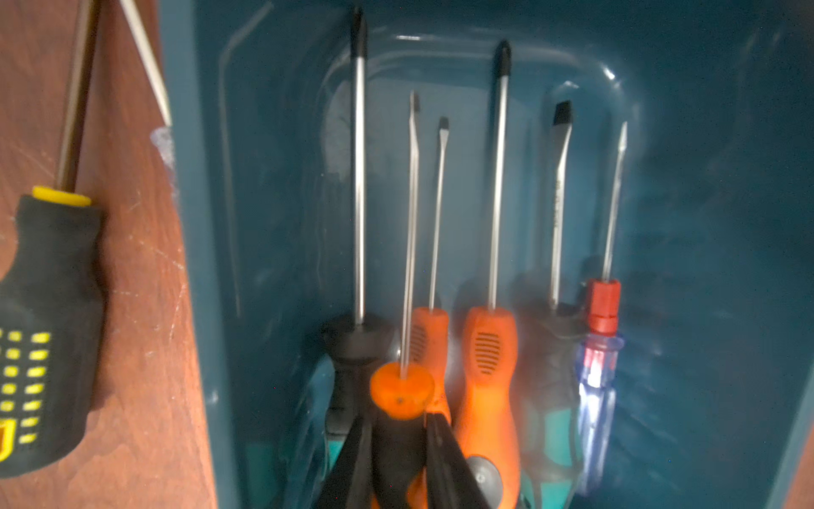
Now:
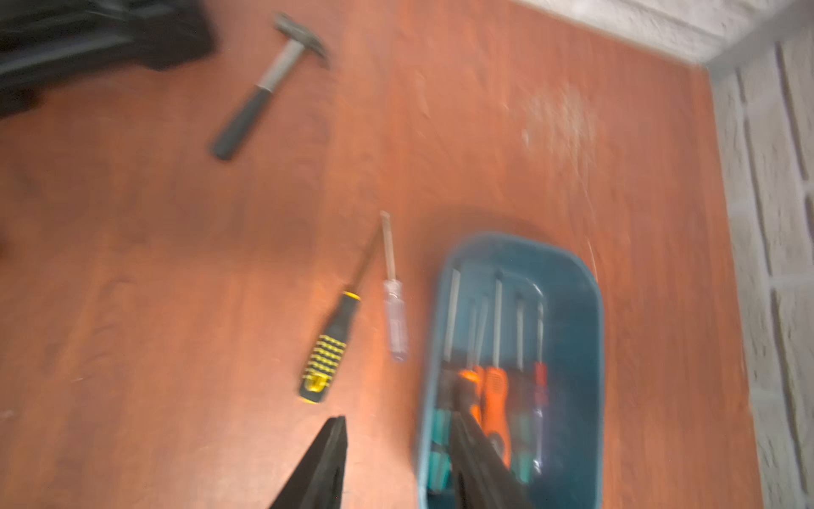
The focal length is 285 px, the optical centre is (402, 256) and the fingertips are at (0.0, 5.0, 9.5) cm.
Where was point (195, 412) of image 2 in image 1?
out of view
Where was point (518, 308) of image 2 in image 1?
[555, 150]
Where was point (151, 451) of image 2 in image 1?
out of view
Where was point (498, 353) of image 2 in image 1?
[496, 274]
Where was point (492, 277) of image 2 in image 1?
[488, 70]
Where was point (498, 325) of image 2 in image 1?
[495, 206]
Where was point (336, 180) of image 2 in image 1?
out of view
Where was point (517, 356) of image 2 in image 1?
[547, 273]
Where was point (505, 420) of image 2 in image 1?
[509, 426]
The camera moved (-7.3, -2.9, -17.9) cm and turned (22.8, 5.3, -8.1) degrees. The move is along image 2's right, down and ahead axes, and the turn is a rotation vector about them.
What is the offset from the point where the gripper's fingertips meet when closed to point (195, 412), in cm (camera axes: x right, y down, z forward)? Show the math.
Match in image 1: out of view, so can't triangulate
Depth ≈ 24.5 cm
Right of the camera ≈ -17.9 cm
Down from the camera ≈ 12.5 cm
From the fingertips = (right, down, depth) - fingertips = (-17.9, 12.5, 24.5) - (0.0, 5.0, 9.5) = (-17.9, 7.5, 15.0) cm
Would closing now pinch that exact spot? no
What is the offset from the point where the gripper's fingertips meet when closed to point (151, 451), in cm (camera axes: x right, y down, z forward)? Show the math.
Match in image 1: out of view, so can't triangulate
Depth ≈ 23.4 cm
Right of the camera ≈ -20.7 cm
Down from the camera ≈ 15.0 cm
From the fingertips = (right, down, depth) - fingertips = (-20.7, 15.0, 23.4) - (0.0, 5.0, 9.5) = (-20.7, 10.0, 13.9) cm
Would closing now pinch that exact spot? no
